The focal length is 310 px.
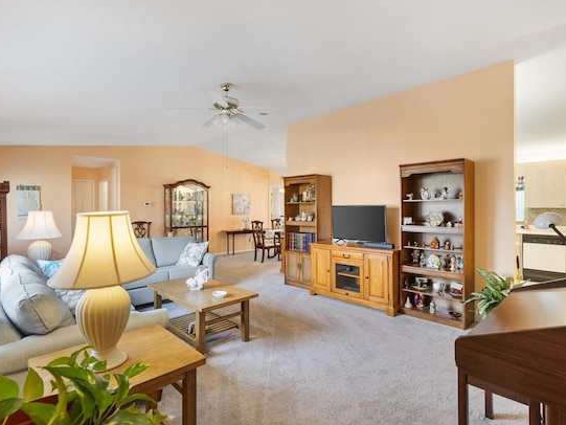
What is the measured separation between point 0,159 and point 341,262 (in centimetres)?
647

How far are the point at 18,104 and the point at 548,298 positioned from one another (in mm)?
5300

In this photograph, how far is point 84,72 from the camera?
3127mm

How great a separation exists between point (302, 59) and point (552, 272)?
538 cm

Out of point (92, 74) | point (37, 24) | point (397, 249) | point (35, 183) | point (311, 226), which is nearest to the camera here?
point (37, 24)

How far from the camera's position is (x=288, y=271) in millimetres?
5372

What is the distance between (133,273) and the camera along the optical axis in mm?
1505

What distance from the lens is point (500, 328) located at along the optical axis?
3.92ft

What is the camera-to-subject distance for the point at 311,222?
5113 mm

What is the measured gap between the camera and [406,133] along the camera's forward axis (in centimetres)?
410

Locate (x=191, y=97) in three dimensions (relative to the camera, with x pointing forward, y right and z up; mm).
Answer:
(4060, -1156, 1466)

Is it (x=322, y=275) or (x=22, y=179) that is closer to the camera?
(x=322, y=275)

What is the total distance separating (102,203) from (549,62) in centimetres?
926

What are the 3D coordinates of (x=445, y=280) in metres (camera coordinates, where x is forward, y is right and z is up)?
(3.71, 1.98, -0.82)

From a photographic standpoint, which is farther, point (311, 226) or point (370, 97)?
point (311, 226)

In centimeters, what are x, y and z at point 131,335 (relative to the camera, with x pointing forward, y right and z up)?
(189, -90, -73)

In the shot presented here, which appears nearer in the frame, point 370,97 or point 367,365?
point 367,365

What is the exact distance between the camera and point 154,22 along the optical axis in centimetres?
236

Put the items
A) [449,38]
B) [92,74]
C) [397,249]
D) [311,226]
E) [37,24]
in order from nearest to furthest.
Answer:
1. [37,24]
2. [449,38]
3. [92,74]
4. [397,249]
5. [311,226]

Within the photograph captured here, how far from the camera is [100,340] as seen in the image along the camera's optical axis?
1497 mm

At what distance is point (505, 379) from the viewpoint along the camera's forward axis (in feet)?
3.57

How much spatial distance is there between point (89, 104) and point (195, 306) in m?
3.04

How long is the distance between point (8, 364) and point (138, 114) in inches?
152
